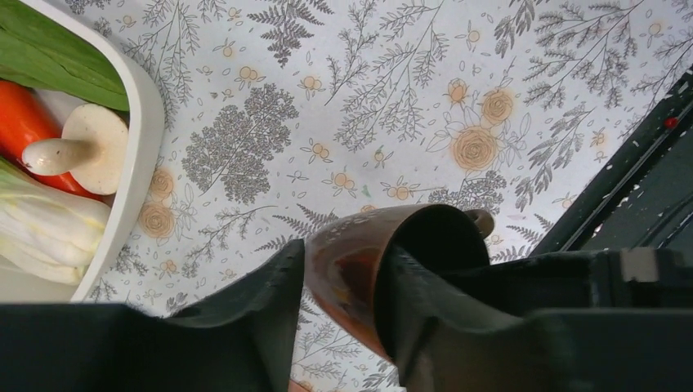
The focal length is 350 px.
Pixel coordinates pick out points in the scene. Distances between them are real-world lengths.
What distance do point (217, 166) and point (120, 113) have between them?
0.307ft

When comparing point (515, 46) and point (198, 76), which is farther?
point (198, 76)

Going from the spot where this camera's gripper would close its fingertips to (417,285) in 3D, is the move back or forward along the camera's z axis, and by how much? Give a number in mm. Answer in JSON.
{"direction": "back", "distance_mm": 58}

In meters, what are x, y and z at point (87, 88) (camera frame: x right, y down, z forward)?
(-0.221, -0.094, 0.294)

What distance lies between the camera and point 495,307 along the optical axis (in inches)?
5.56

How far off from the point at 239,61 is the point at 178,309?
0.891ft

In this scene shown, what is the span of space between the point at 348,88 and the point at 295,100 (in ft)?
0.166

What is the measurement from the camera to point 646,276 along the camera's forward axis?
0.088 m

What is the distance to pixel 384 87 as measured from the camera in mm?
318

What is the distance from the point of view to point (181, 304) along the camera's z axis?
15.17 inches

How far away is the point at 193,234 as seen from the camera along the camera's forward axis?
1.197 ft

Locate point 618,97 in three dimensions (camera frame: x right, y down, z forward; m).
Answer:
(0.238, -0.090, 0.306)

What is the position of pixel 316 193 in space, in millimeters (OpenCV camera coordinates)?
(-31, -6, 345)

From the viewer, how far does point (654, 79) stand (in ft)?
0.988

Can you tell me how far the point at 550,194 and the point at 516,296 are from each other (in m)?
0.235

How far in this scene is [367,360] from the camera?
0.386m

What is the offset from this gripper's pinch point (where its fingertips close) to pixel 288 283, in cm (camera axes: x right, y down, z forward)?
(-1.5, 0.6, -4.7)

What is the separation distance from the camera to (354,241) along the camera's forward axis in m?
0.145

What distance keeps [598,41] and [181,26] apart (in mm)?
368

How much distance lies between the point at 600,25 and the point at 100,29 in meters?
0.444

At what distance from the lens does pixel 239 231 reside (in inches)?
14.19

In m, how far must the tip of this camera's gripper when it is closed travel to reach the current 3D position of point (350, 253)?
0.008

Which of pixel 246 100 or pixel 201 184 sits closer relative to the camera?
pixel 246 100

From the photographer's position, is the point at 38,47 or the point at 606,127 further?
the point at 606,127

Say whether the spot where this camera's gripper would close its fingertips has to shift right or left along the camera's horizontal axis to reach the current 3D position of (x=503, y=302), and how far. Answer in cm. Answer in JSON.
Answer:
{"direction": "right", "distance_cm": 6.4}
